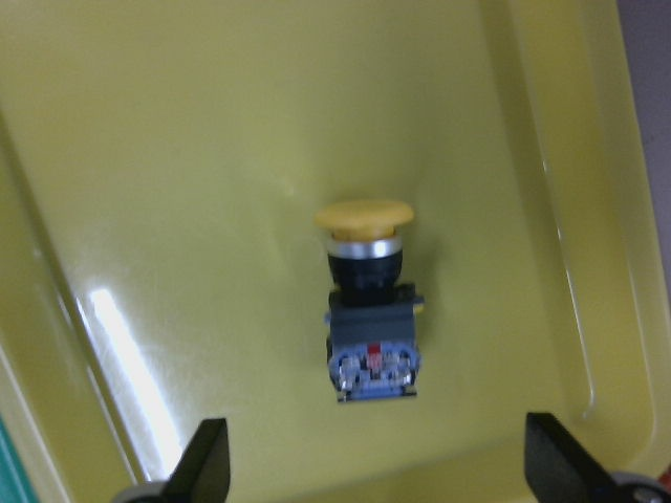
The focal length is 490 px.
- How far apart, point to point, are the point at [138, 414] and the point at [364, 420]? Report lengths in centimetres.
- About 10.3 cm apart.
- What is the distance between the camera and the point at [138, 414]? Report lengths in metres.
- 0.223 m.
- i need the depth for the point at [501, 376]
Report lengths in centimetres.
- That's 22.4 cm.
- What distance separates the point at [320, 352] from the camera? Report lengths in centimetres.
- Roughly 22.1 cm.
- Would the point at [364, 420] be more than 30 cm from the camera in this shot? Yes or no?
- No.
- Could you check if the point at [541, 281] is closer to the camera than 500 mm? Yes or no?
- Yes.
